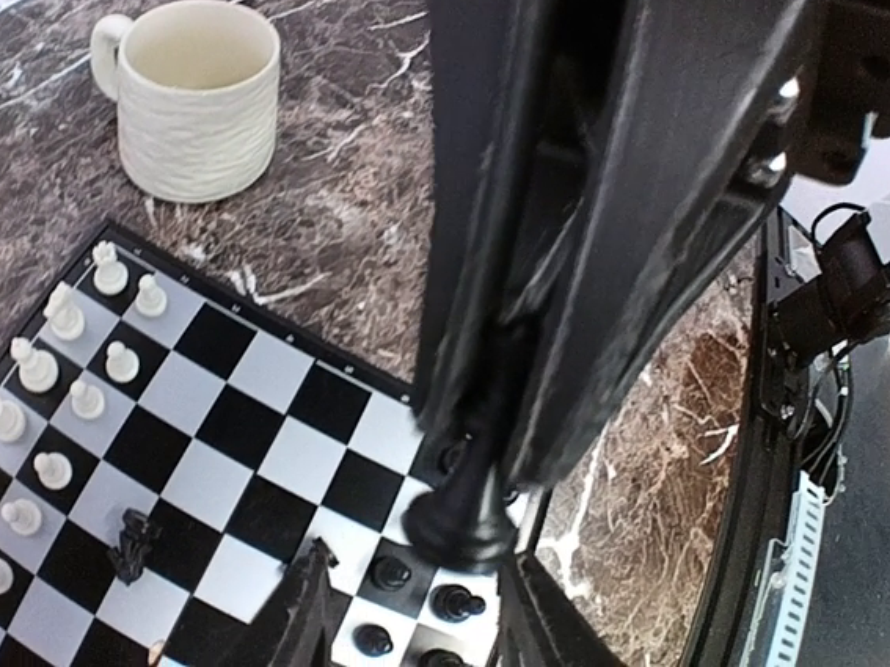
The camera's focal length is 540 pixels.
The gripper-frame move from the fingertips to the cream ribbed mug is 10.4 centimeters left, 7.4 centimeters up and 19.5 centimeters forward.
